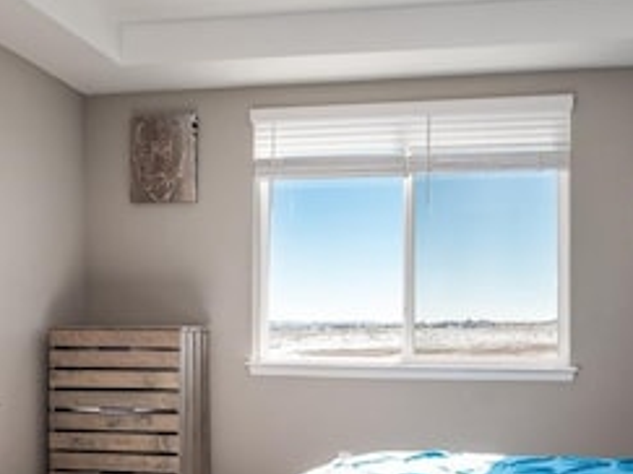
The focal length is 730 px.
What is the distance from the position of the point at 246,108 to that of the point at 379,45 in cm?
103

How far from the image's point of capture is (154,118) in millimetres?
4614

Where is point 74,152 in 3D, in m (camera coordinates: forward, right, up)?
(4.64, -1.45, 0.49)

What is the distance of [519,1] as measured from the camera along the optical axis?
3.71 meters

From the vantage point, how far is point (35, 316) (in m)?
4.15

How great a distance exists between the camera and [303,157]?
4446 mm

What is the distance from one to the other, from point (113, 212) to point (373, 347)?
182 centimetres

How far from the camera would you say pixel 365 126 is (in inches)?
171

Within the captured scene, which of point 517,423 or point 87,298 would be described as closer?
point 517,423

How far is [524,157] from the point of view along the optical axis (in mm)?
4115

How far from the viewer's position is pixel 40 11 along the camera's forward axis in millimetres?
3532

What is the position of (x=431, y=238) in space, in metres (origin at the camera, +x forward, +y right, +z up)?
(4.24, 0.68, -0.02)

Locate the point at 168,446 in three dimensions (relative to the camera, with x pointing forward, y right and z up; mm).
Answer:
(3924, -799, -1155)

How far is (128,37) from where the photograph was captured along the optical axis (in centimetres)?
418

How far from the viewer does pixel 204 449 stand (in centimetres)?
424

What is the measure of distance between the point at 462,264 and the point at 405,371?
0.70m

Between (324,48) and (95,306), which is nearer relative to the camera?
(324,48)

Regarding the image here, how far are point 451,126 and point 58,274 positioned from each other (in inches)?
96.4

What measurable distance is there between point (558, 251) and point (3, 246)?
118 inches

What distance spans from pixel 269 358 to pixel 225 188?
1.05 metres
